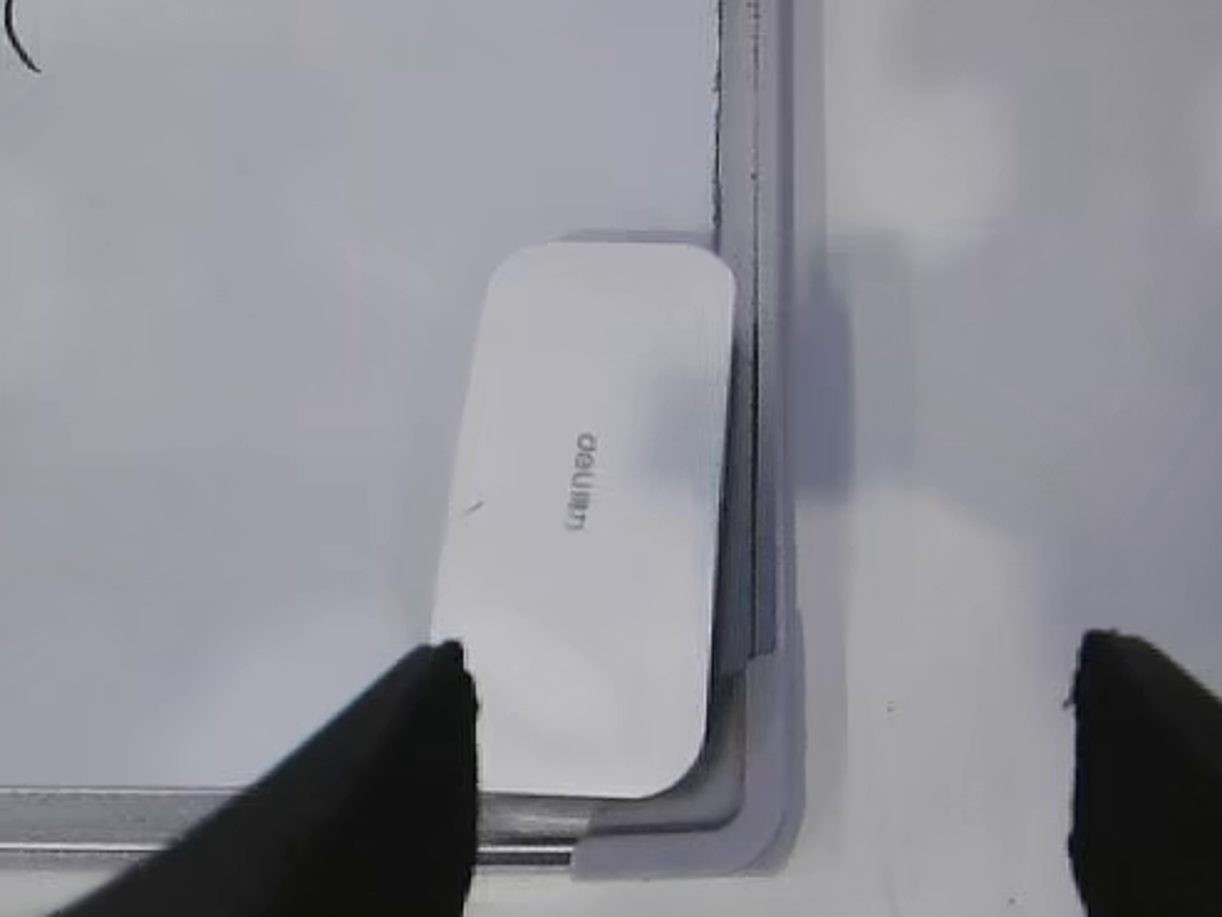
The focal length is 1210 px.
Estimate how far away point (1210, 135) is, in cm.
35.2
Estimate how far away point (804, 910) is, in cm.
28.3
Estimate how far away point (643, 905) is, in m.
0.284
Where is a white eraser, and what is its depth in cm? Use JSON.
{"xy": [588, 469], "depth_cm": 27.8}
